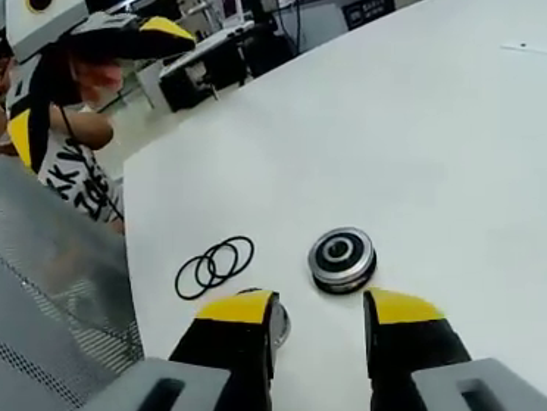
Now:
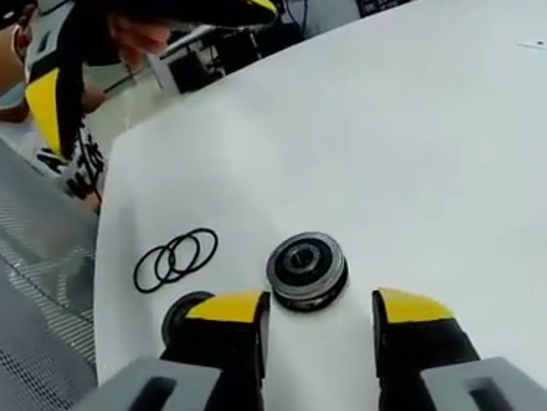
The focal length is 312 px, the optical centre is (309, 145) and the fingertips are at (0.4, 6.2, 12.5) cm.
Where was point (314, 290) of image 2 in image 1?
[350, 275]
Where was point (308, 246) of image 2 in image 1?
[342, 239]
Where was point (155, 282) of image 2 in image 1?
[198, 288]
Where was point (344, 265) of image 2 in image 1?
[373, 254]
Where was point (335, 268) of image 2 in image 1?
[366, 257]
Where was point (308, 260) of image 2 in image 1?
[343, 250]
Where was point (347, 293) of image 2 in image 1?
[376, 276]
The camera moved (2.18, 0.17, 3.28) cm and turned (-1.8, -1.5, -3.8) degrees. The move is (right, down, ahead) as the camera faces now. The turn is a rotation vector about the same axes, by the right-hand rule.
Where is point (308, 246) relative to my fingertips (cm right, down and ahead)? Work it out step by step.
Same point in image 1: (342, 239)
Lens distortion: small
Without the rotation = (342, 239) rotated by (1.8, 1.5, 3.8) degrees = (344, 231)
Parallax in x = 344 - 308 = 36 px
Pixels from centre = 344 - 309 = 35 px
Depth = (focal length × move right - pixels from centre × move ahead) / parallax = (312 × 2.18 - 35 × 3.28) / 36 = (680.16 - 114.8) / 36 = 565.36 / 36 = 15.7 cm
Right of the camera ≈ -0.1 cm
Down from the camera ≈ 5.3 cm
From the fingertips = (right, down, depth) - fingertips = (-0.1, 5.3, 15.7) - (0.4, 6.2, 12.5) = (-0.5, -0.9, 3.2) cm
Between the fingers? no
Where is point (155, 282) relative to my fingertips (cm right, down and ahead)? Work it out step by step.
Same point in image 1: (198, 288)
Lens distortion: too large to triangulate
Estimated depth ≈ 19.0 cm
Right of the camera ≈ -11.2 cm
Down from the camera ≈ 9.9 cm
From the fingertips = (right, down, depth) - fingertips = (-11.2, 9.9, 19.0) - (0.4, 6.2, 12.5) = (-11.6, 3.7, 6.5) cm
Between the fingers? no
